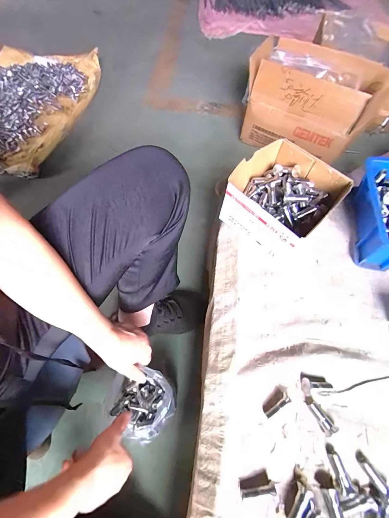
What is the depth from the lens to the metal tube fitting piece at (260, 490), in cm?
26.5
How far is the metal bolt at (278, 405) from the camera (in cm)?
30.1
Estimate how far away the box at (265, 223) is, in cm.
40.2
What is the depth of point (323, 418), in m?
0.294
